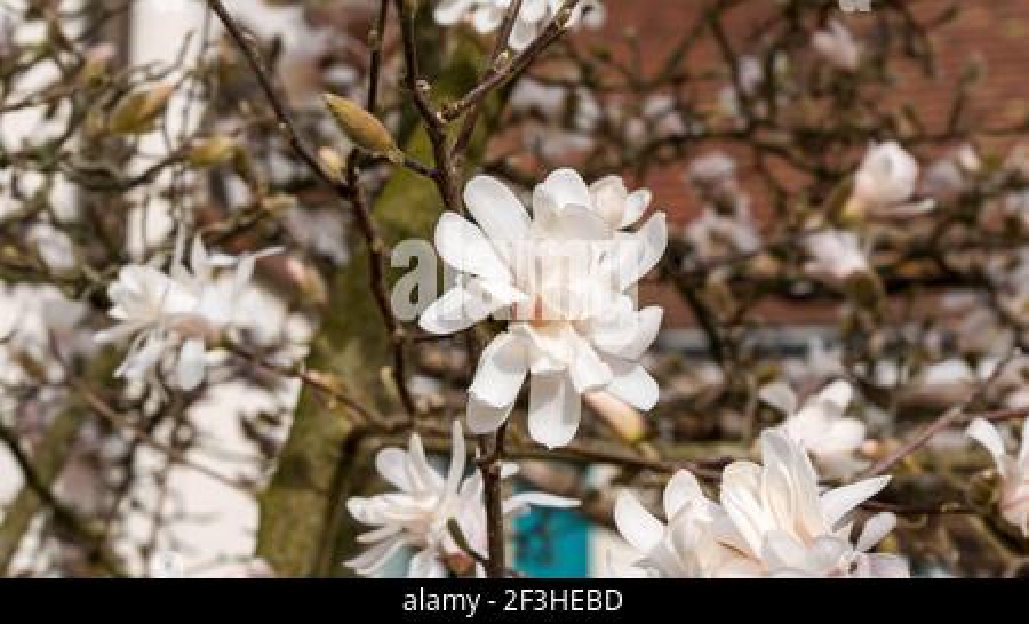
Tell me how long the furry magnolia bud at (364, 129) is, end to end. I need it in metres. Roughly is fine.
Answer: 0.04
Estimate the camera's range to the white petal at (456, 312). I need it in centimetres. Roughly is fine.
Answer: 81
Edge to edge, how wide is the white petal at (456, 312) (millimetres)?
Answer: 16
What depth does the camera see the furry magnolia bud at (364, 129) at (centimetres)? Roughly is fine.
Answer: 85
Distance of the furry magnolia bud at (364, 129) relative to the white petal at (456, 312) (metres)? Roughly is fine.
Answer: 0.09
